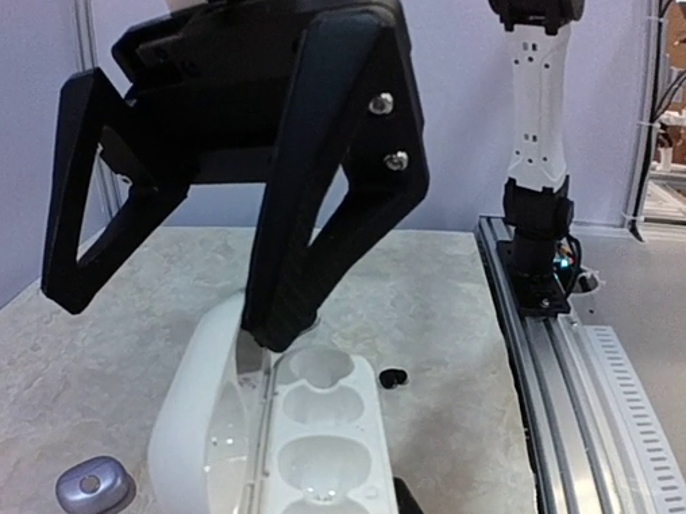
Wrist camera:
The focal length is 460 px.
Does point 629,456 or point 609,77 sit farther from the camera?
Point 609,77.

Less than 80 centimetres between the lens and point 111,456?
Yes.

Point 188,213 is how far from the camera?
86.0 centimetres.

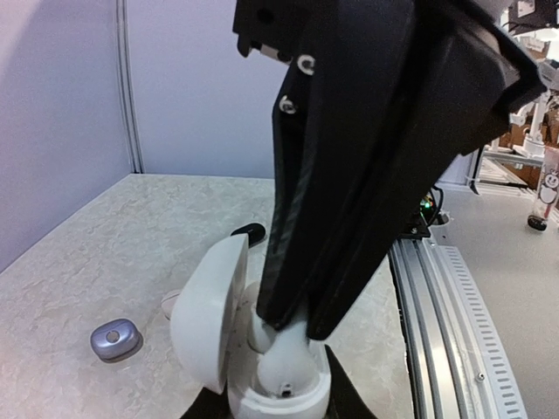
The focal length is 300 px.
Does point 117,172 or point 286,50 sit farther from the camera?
Point 117,172.

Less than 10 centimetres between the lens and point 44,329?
No.

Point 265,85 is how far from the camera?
73.3 centimetres.

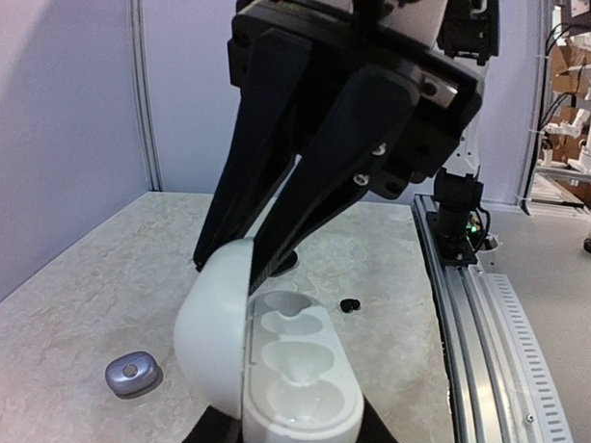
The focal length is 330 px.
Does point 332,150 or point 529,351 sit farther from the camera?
Point 529,351.

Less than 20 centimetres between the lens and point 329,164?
Yes.

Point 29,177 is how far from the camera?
48.8 centimetres.

